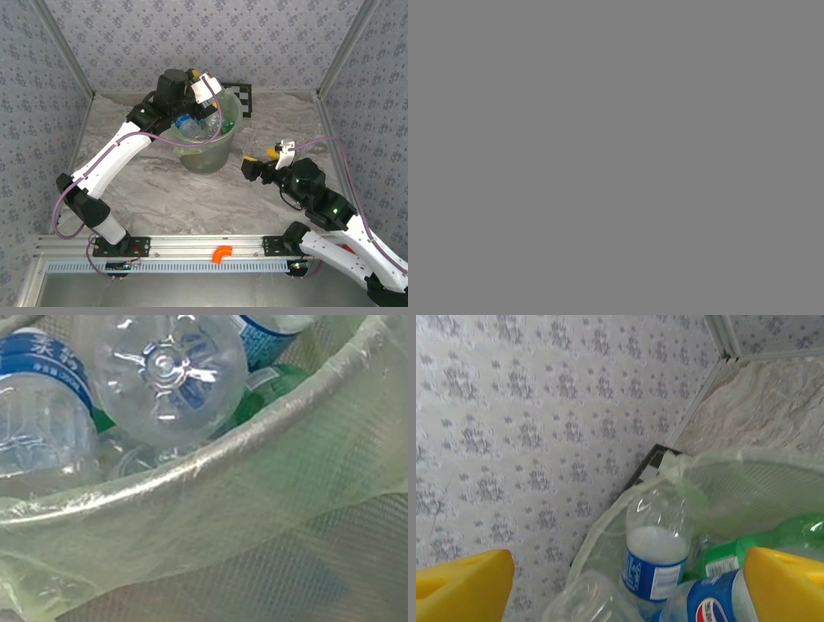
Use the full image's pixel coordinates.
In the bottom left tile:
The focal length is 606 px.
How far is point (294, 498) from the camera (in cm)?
21.8
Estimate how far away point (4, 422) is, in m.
0.27
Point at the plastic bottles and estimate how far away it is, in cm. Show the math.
Pixel: (170, 364)
Opposite edges: (94, 379), (245, 357)
Apparent size = √((245 - 94)² + (379 - 357)²) = 153 px
Actual size ≈ 6.2 cm
Distance from the camera = focal length · actual size / apparent size = 606 · 6.2 / 153 = 24.6 cm
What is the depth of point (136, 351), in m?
0.23
